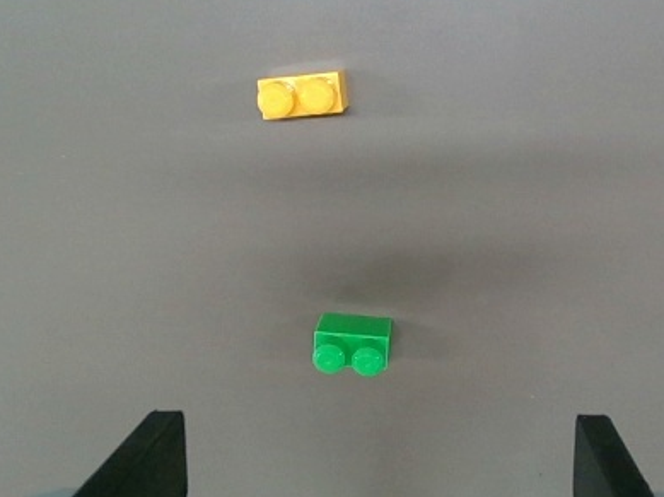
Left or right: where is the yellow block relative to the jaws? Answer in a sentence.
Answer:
Horizontally, the yellow block is offset from the gripper to the left.
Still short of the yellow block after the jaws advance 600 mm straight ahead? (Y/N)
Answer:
N
